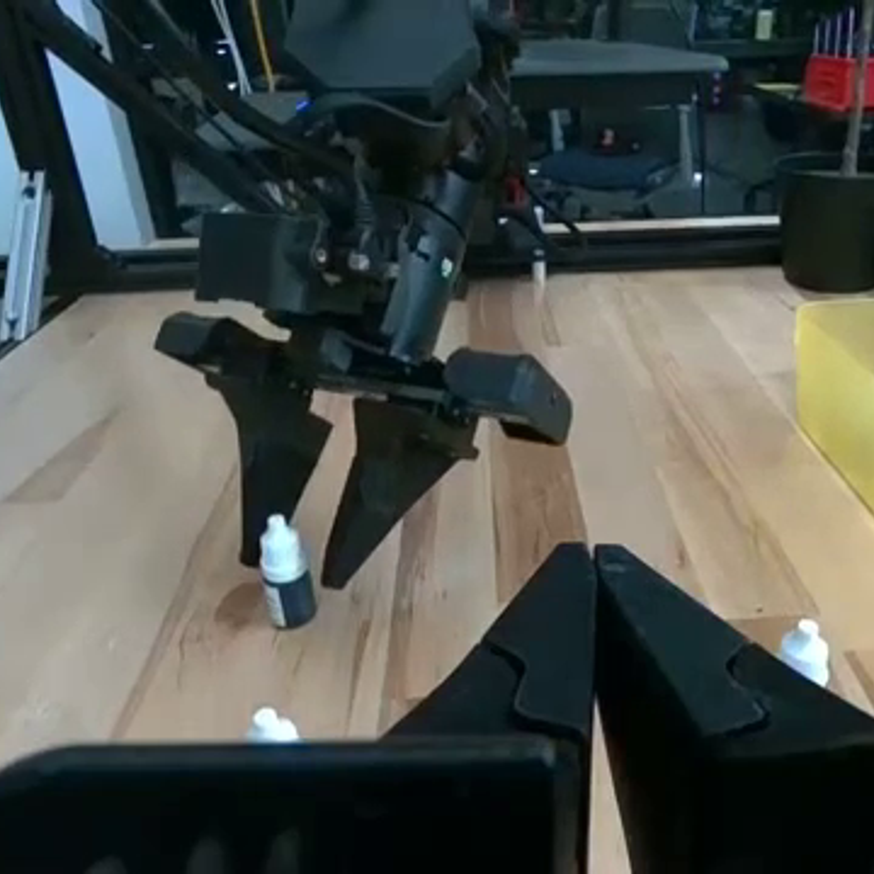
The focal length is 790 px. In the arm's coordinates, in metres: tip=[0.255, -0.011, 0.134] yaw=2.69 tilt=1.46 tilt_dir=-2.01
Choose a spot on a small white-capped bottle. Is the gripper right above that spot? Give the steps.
Small white-capped bottle: at (804, 647)
Spot straight below the gripper: below the image
Gap right in the image ≈ 0.077 m
Gap up in the image ≈ 0.106 m
Image right, in the arm's axes = (cos(yaw), sin(yaw)) = (cos(2.69), sin(2.69)) = (-0.900, 0.436)
Image up, in the arm's axes = (-sin(yaw), cos(yaw)) = (-0.436, -0.900)
Move = gap right * image right + gap up * image up = 0.077 * (-0.900, 0.436) + 0.106 * (-0.436, -0.900) = (-0.116, -0.062) m
Goal = tip + move = (0.255, -0.011) + (-0.116, -0.062) = (0.139, -0.073) m
Length of the move = sqrt((-0.116)^2 + (-0.062)^2) = 0.132 m
Lined up (within 0.02 m)? 0.132 >= 0.02, so no
